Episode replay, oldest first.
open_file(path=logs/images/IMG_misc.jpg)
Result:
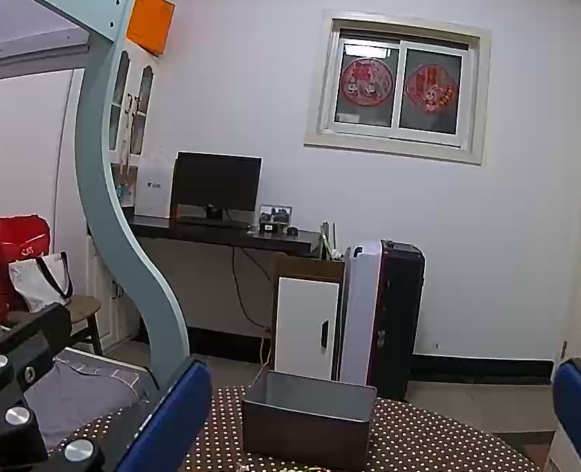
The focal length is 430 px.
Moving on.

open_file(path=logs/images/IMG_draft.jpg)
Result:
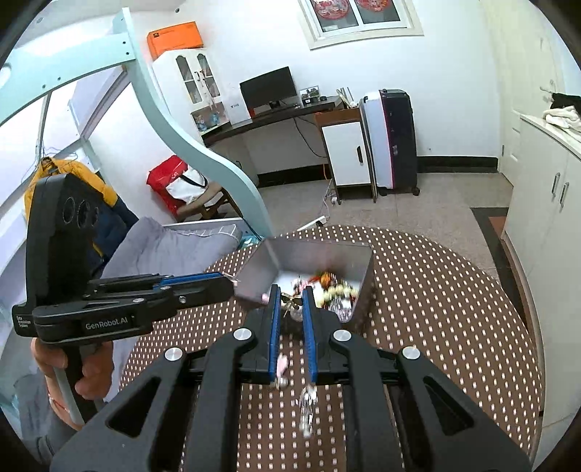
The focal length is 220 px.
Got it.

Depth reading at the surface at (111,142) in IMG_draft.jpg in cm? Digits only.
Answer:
113
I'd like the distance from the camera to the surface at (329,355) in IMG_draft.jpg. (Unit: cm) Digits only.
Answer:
7
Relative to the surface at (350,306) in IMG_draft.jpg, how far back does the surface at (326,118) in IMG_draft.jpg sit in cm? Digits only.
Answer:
104
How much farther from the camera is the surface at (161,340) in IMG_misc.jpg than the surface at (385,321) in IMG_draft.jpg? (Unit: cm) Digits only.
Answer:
77
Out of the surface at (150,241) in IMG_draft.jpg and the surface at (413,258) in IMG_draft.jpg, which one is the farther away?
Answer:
surface at (150,241) in IMG_draft.jpg
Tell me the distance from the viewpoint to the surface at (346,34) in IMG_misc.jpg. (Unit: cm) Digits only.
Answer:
240
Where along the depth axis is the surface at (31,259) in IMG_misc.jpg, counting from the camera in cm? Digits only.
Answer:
167
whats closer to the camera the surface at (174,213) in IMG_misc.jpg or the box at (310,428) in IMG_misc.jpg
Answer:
box at (310,428) in IMG_misc.jpg
